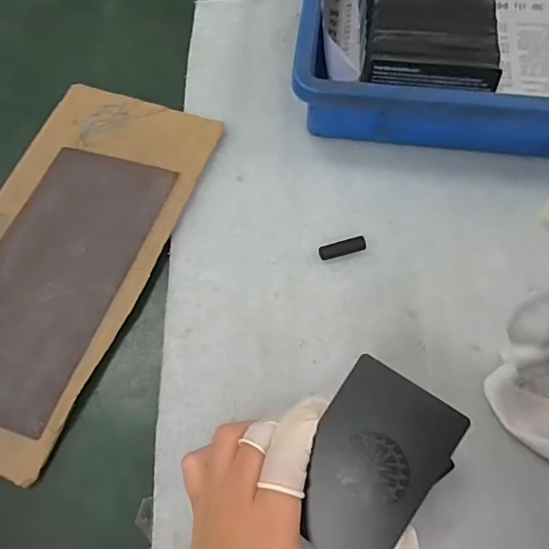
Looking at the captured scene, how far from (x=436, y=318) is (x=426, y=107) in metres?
0.135

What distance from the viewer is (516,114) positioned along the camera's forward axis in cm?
30.2

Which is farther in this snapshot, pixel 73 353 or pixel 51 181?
pixel 51 181

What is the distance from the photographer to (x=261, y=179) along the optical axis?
34.6cm

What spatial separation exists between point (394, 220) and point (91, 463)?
0.256 metres

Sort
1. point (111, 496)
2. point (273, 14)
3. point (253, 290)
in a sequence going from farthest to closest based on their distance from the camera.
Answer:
point (273, 14), point (253, 290), point (111, 496)

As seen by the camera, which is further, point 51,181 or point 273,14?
point 273,14

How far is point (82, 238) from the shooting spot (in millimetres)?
325

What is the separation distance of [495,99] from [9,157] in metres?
0.351

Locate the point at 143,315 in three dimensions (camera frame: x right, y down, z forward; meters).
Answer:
(-0.088, 0.027, 0.308)

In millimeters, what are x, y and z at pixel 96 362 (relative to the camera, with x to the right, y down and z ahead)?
(-114, 56, 290)

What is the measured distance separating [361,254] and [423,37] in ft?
0.520

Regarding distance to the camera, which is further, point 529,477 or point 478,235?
point 478,235

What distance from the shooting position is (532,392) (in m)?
0.281

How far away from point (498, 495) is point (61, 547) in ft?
0.816

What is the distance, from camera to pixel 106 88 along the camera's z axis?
14.74 inches

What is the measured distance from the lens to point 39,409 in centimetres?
27.5

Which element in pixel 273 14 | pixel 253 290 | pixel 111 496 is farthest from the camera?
pixel 273 14

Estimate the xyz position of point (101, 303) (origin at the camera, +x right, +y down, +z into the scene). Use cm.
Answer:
(-11.6, 1.9, 30.4)

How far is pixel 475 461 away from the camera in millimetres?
280

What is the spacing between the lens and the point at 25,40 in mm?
399

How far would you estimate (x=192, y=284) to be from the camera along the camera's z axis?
12.44 inches

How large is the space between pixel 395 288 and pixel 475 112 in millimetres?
121
